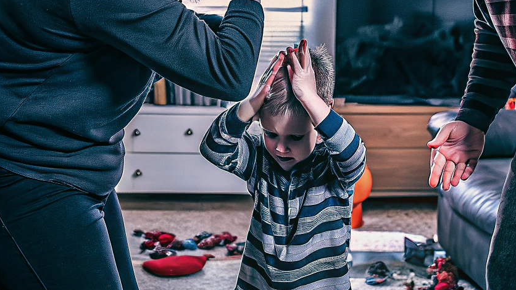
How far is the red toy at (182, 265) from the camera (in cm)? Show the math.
Edge pixels: (145, 261), (213, 257)
Physical size ≈ 28.5 cm
Size in the image = √((213 − 145)² + (261 − 257)²) = 68 px
Focal length ≈ 590 px
Depth = focal length × physical size ÷ size in the image = 590 × 28.5 ÷ 68 = 247.3 cm
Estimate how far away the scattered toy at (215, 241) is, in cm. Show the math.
Edge pixels: (197, 246), (236, 235)
Physical size ≈ 19.5 cm
Size in the image = √((236 − 197)² + (246 − 235)²) = 41 px
Depth = focal length × physical size ÷ size in the image = 590 × 19.5 ÷ 41 = 280.6 cm
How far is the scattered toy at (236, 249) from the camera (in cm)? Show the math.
Edge pixels: (225, 245), (245, 245)
Physical size ≈ 9.1 cm
Size in the image = 245 − 225 = 20 px
Depth = focal length × physical size ÷ size in the image = 590 × 9.1 ÷ 20 = 268.4 cm
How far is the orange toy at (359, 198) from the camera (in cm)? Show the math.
Edge pixels: (366, 165), (355, 228)
Physical size ≈ 33.0 cm
Size in the image = √((366 − 355)² + (228 − 165)²) = 64 px
Depth = focal length × physical size ÷ size in the image = 590 × 33.0 ÷ 64 = 304.2 cm
